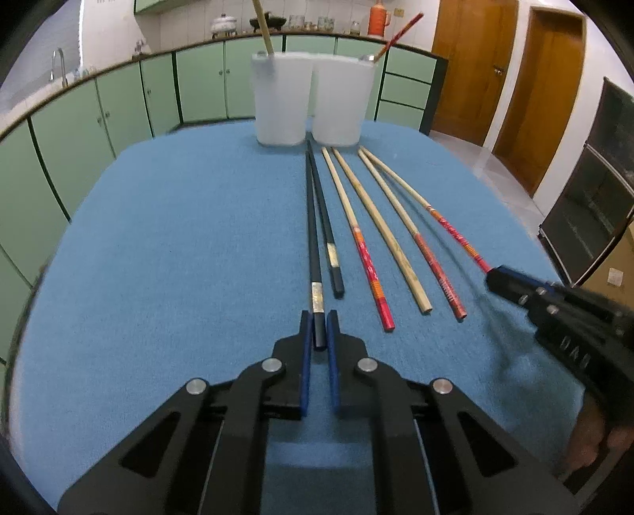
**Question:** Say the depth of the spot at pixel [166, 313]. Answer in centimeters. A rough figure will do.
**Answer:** The spot at pixel [166, 313] sits about 13 centimeters away.

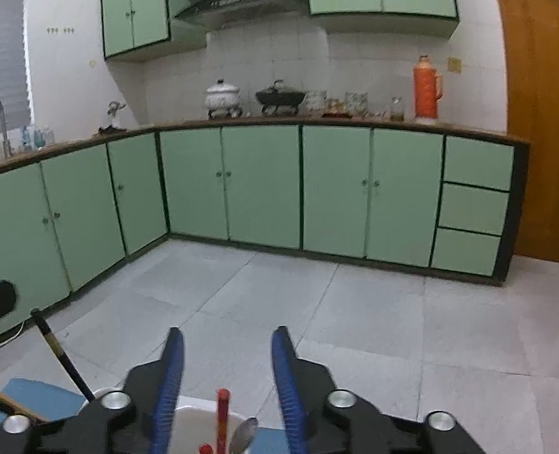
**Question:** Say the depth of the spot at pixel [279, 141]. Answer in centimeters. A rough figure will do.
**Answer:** The spot at pixel [279, 141] sits about 174 centimeters away.

